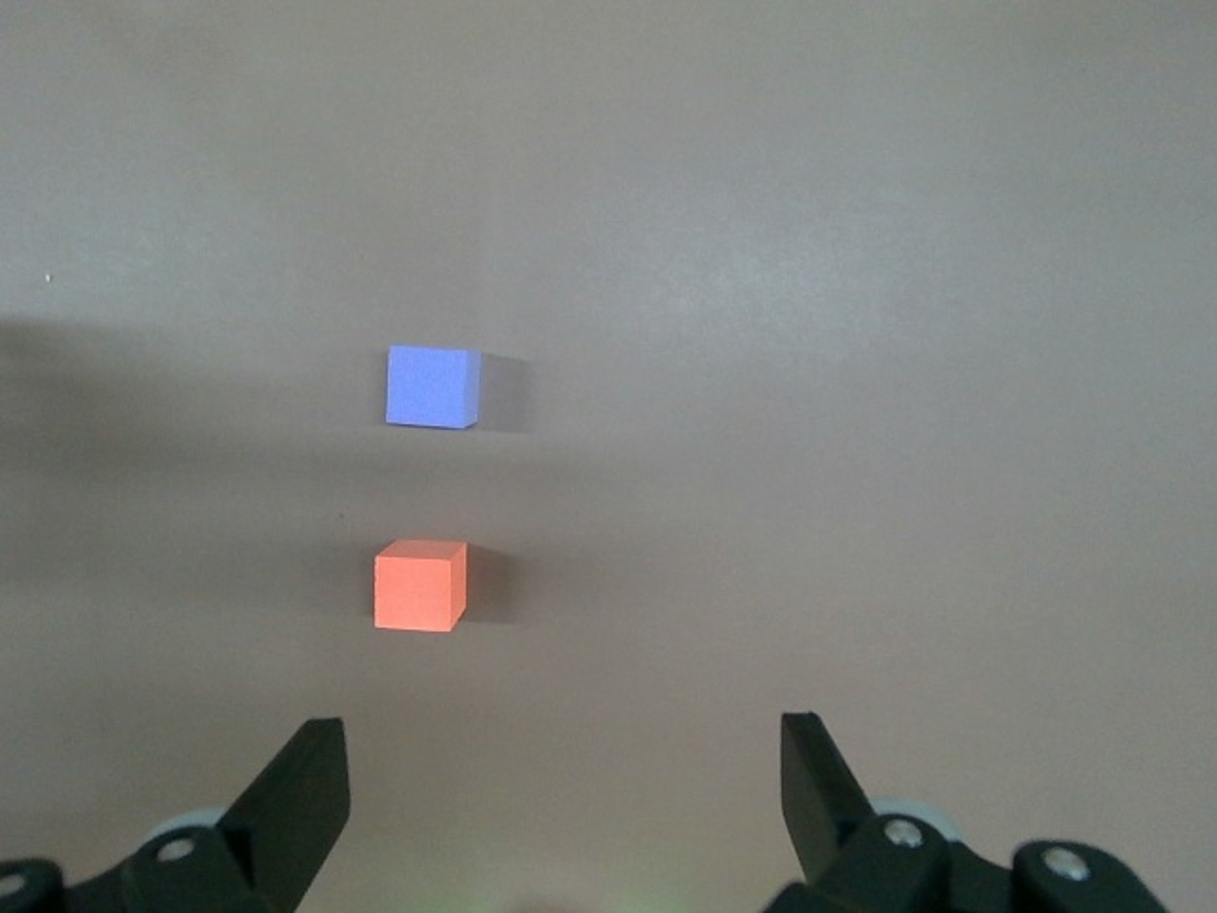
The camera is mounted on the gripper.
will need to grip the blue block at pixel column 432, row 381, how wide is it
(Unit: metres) It's about 0.068 m across.
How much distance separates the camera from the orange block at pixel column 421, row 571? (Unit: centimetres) It's roughly 59.2 cm from the lens.
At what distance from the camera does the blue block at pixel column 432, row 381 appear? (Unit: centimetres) I'd say 56.4 cm.
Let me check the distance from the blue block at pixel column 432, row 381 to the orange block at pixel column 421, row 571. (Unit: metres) Around 0.153 m, point to point.
